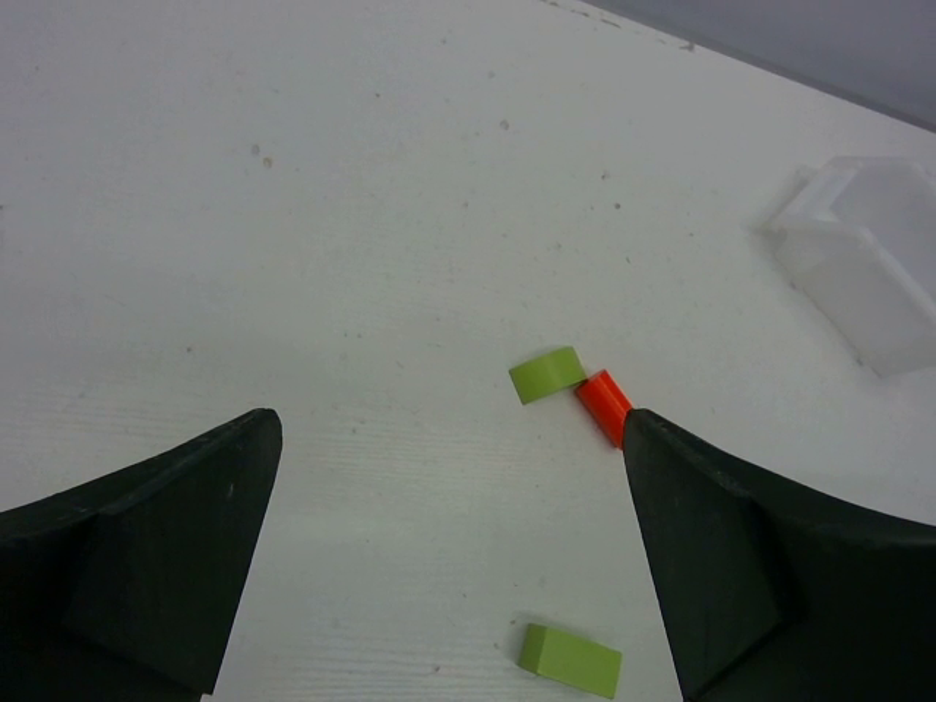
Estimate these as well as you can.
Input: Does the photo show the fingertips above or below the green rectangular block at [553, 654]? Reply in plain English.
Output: In the photo, the fingertips are above the green rectangular block at [553, 654].
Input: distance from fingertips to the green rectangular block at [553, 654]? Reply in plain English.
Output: Around 21.9 centimetres to the green rectangular block at [553, 654].
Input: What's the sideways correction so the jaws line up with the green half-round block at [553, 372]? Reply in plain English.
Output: That's 5.9 centimetres right.
